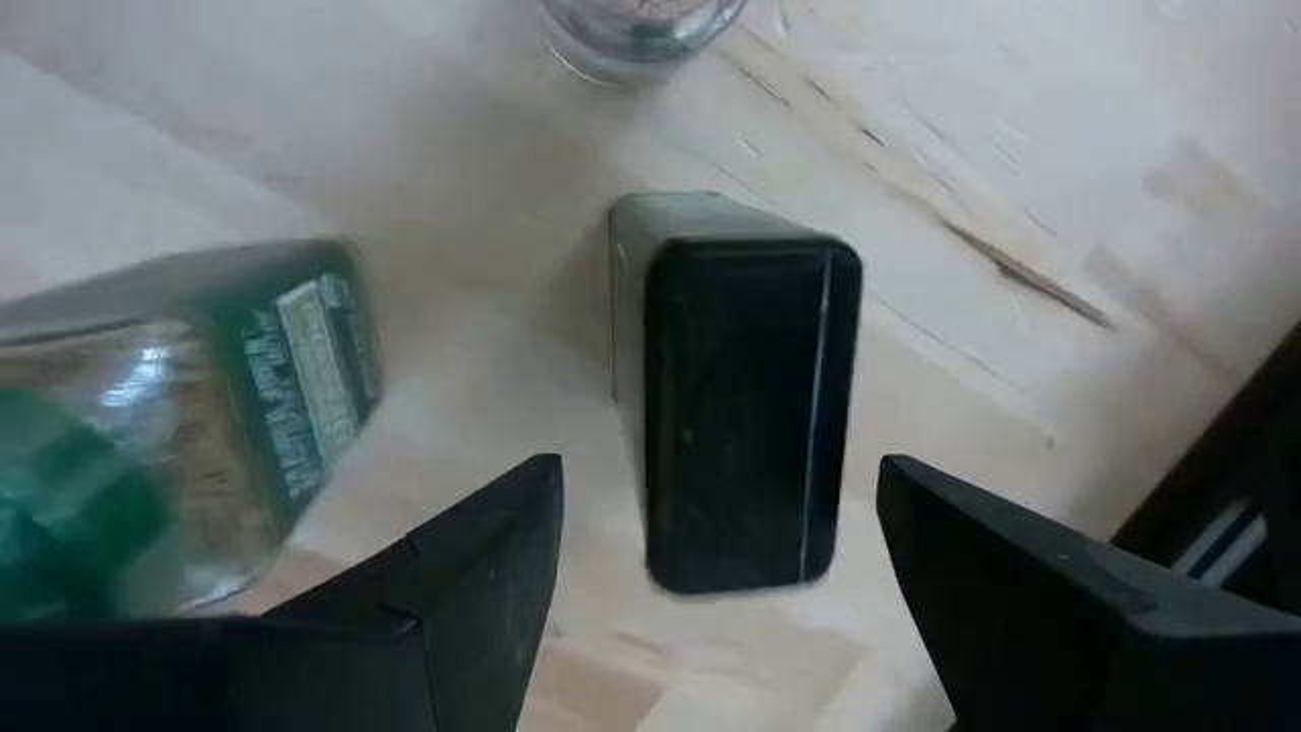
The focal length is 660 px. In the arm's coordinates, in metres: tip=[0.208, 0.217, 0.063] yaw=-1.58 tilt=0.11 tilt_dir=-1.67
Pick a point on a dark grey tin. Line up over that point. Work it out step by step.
Dark grey tin: at (742, 407)
Spot straight below the gripper: (728, 480)
Error right in the picture ≈ 0.000 m
Error up in the picture ≈ 0.017 m
Picture right, in the arm's axes = (cos(yaw), sin(yaw)) = (cos(-1.58), sin(-1.58)) = (-0.009, -1.000)
Picture up, in the arm's axes = (-sin(yaw), cos(yaw)) = (1.000, -0.009)
Move = error right * picture right + error up * picture up = 0.000 * (-0.009, -1.000) + 0.017 * (1.000, -0.009) = (0.017, 0.000) m
Target = tip + move = (0.208, 0.217) + (0.017, 0.000) = (0.225, 0.217) m
Distance to move = sqrt(0.017^2 + 0.000^2) = 0.017 m
Lined up before moving (within 0.02 m)? 0.017 < 0.02, so yes
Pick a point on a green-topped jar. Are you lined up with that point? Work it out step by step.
Green-topped jar: at (183, 458)
Spot straight below the gripper: (728, 480)
Error right in the picture ≈ -0.074 m
Error up in the picture ≈ 0.016 m
Picture right, in the arm's axes = (cos(yaw), sin(yaw)) = (cos(-1.58), sin(-1.58)) = (-0.009, -1.000)
Picture up, in the arm's axes = (-sin(yaw), cos(yaw)) = (1.000, -0.009)
Move = error right * picture right + error up * picture up = -0.074 * (-0.009, -1.000) + 0.016 * (1.000, -0.009) = (0.017, 0.074) m
Target = tip + move = (0.208, 0.217) + (0.017, 0.074) = (0.225, 0.291) m
Distance to move = sqrt(0.017^2 + 0.074^2) = 0.076 m
Lined up (within 0.02 m)? 0.076 >= 0.02, so no
